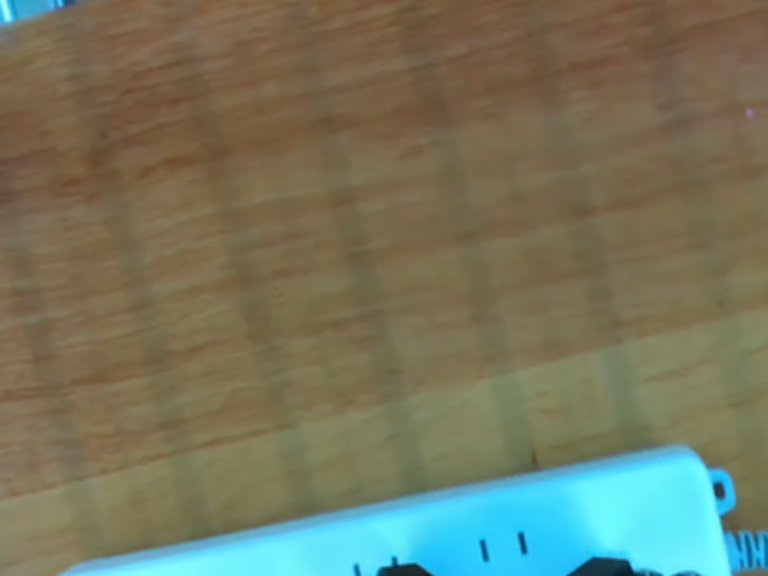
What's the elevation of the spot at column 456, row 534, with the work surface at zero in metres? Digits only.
0.028
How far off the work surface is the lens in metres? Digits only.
0.298
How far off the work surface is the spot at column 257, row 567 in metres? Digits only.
0.028
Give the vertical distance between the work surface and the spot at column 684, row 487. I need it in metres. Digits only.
0.027
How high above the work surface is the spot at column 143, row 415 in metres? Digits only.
0.000
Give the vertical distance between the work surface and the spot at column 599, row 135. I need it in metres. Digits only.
0.000
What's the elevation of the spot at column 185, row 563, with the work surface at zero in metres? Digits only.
0.028
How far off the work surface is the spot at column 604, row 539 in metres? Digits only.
0.028
